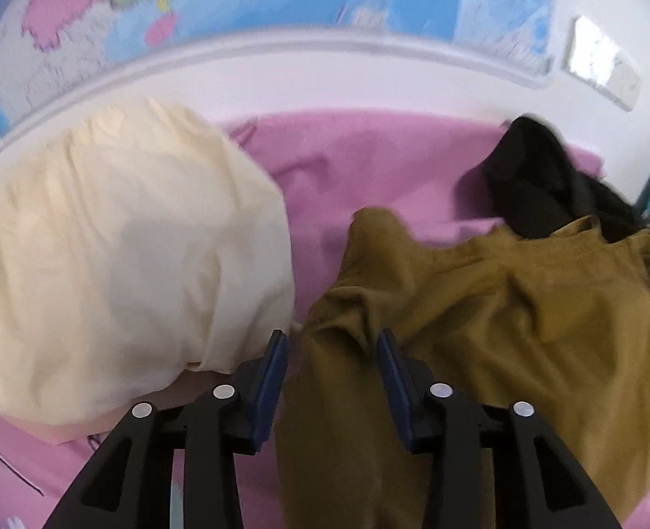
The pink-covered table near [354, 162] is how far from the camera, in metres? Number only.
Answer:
0.242
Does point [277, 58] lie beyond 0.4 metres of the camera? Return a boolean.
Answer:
false
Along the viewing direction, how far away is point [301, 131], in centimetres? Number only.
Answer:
22.8
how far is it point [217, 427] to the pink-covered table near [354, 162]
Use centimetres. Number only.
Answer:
23.1
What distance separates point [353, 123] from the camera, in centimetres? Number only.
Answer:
23.3
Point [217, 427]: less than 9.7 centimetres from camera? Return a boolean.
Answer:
true
